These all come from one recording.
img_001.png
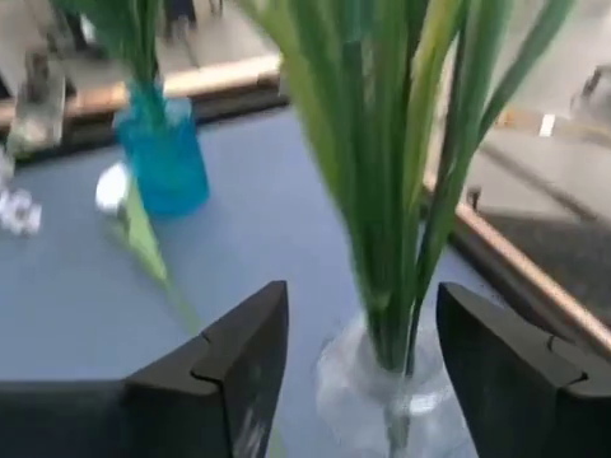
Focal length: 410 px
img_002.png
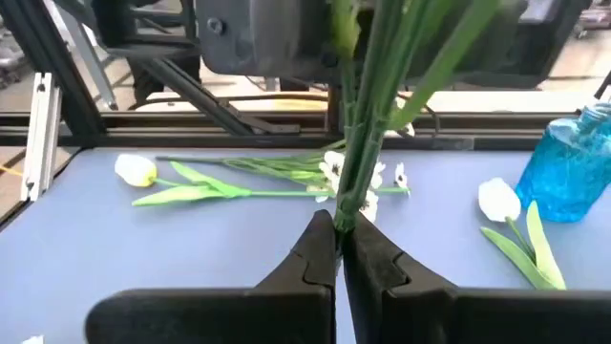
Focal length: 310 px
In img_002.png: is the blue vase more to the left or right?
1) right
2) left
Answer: 1
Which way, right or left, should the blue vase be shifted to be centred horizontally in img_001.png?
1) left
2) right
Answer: 2
